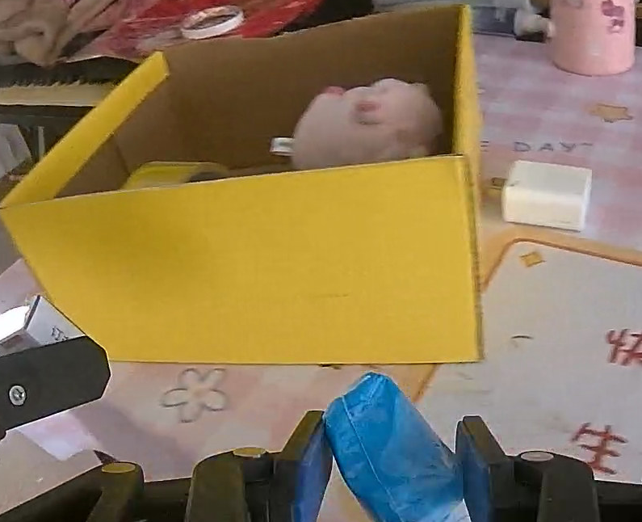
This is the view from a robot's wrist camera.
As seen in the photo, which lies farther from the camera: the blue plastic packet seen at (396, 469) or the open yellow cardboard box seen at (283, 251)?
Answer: open yellow cardboard box
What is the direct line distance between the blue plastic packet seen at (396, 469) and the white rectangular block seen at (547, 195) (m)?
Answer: 0.272
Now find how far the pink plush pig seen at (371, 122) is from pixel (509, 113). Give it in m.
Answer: 0.205
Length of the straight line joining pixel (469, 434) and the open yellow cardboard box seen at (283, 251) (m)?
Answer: 0.162
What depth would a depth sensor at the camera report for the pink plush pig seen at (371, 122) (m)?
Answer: 0.342
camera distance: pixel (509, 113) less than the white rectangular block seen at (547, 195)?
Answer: no
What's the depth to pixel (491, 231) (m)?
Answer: 0.371
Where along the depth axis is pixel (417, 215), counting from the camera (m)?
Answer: 0.241
